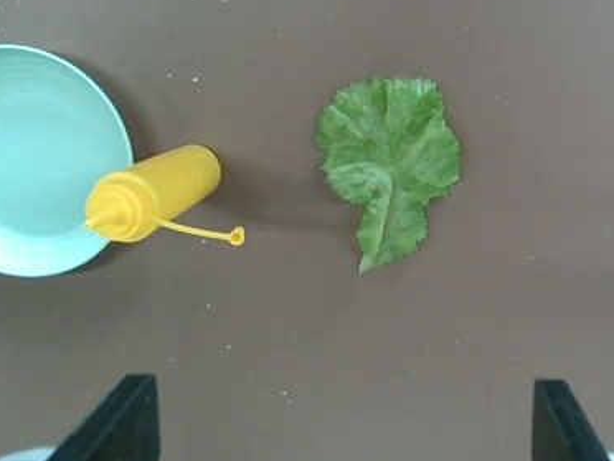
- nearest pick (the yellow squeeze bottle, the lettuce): the yellow squeeze bottle
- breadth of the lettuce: 0.11 m
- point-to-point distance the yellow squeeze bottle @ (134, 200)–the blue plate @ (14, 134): 0.22 m
